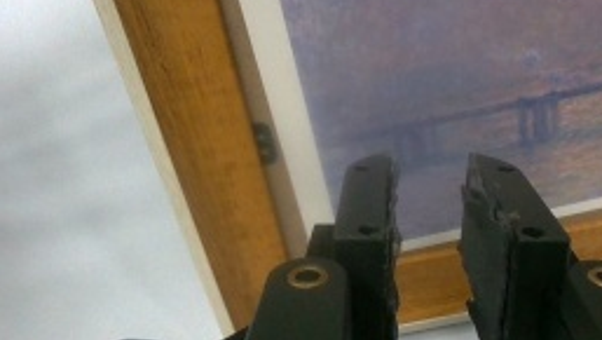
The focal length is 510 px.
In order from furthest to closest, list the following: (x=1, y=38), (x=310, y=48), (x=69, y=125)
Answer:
1. (x=1, y=38)
2. (x=69, y=125)
3. (x=310, y=48)

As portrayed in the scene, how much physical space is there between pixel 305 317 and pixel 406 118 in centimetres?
7.3

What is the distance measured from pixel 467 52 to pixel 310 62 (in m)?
0.04

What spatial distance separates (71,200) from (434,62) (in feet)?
0.68

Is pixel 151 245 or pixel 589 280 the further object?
pixel 151 245

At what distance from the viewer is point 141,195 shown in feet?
0.84

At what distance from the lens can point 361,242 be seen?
0.07 meters

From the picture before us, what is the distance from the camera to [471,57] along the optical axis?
113 millimetres

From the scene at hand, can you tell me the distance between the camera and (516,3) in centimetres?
10.6

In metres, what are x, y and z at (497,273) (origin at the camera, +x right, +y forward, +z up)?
(0.031, 0.078, -0.017)

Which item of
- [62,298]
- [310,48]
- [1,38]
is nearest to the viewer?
[310,48]

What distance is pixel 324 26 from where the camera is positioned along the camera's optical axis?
0.360ft

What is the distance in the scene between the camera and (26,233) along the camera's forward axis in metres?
0.26

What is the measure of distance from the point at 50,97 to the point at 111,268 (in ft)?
0.43

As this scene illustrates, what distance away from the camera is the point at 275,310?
0.07 meters

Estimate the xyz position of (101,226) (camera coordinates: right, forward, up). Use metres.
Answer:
(-0.090, 0.250, -0.026)

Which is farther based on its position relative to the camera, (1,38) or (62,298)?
(1,38)

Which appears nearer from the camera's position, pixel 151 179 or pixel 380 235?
pixel 380 235

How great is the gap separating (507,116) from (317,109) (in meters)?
0.05

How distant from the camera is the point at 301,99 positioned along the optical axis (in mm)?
123

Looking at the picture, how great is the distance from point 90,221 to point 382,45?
0.19 m

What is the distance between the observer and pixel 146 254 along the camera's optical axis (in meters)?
0.23

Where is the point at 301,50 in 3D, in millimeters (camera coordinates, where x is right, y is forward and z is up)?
(0, 115, 27)
